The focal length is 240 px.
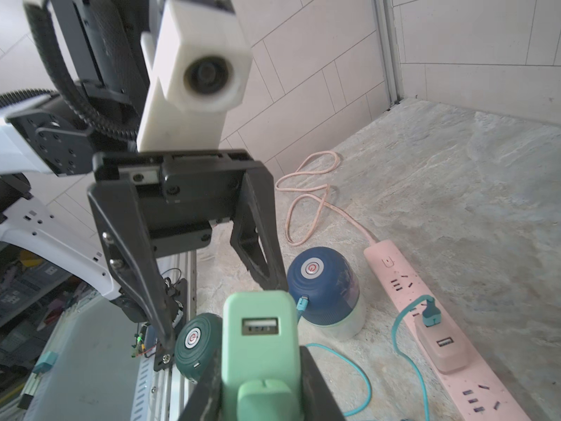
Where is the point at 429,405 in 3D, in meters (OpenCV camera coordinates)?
(0.158, 0.194, 0.257)

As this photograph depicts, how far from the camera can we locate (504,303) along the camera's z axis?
294 millimetres

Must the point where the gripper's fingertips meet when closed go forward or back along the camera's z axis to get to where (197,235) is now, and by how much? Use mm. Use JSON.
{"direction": "forward", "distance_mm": 89}

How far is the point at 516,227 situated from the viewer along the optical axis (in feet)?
1.141

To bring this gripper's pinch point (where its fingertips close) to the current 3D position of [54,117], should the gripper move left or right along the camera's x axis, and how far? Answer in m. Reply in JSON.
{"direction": "left", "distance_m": 0.190}

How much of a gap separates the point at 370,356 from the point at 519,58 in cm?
50.0

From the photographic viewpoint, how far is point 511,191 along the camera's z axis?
0.386 metres

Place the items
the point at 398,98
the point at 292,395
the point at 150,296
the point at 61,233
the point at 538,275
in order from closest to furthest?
the point at 292,395 < the point at 150,296 < the point at 538,275 < the point at 61,233 < the point at 398,98

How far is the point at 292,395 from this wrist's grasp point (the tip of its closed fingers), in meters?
0.033

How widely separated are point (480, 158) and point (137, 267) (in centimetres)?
54.9

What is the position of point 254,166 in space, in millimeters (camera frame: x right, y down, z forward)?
(-20, -29, 168)

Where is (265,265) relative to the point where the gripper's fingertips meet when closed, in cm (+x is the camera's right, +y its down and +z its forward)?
(-0.2, -2.1, 6.2)

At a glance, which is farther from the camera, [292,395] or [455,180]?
[455,180]

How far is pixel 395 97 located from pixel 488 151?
0.318m

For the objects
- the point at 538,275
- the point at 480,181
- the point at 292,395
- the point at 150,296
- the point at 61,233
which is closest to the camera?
the point at 292,395

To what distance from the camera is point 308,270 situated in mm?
302

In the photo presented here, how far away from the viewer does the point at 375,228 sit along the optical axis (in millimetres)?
448

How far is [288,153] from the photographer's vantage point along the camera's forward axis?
742mm

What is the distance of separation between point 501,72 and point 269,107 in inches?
18.35

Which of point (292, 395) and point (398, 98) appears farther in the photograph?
point (398, 98)

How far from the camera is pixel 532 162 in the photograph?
403 mm

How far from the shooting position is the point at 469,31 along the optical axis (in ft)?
1.567

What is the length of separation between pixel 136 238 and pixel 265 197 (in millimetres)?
80

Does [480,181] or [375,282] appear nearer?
[375,282]

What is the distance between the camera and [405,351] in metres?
0.299

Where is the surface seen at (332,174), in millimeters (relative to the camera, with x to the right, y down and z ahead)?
(128, -82, 619)

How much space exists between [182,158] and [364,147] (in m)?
0.568
